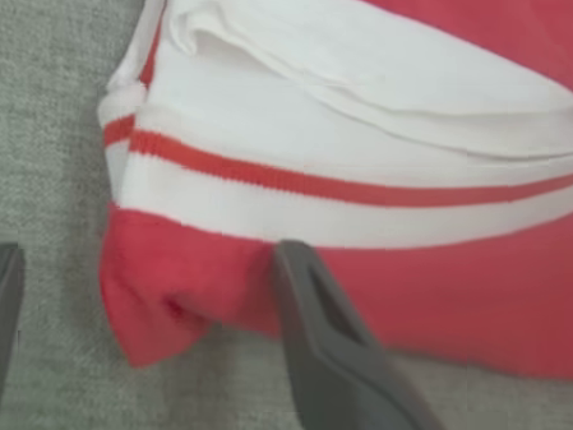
Compared with pixel (x=550, y=411), is pixel (x=179, y=181) farther from the camera?
Options: Yes | No
No
What's the range from the camera to pixel (x=52, y=78)?
Options: 60 mm | 29 mm | 257 mm | 124 mm
124 mm
What's the length of the vector from pixel (x=52, y=78) to pixel (x=54, y=331)?
Options: 55 mm | 77 mm | 108 mm | 151 mm
55 mm
Order pixel (x=54, y=331) and pixel (x=203, y=17) by distance to the camera: which is closest?
Options: pixel (x=54, y=331) | pixel (x=203, y=17)
pixel (x=54, y=331)
Checking: how far is pixel (x=417, y=350) from my camera right now?
Options: 539 mm | 224 mm | 347 mm | 144 mm
144 mm
Tell me the distance from the camera to pixel (x=373, y=255).
Options: 134 mm | 77 mm | 233 mm | 405 mm
134 mm
Could you work out the distance between pixel (x=550, y=411) and pixel (x=179, y=181)?
Options: 58 mm | 109 mm
109 mm
How far do you reckon pixel (x=373, y=255) is from pixel (x=417, y=350)?
Options: 26 mm | 66 mm | 105 mm | 42 mm
26 mm
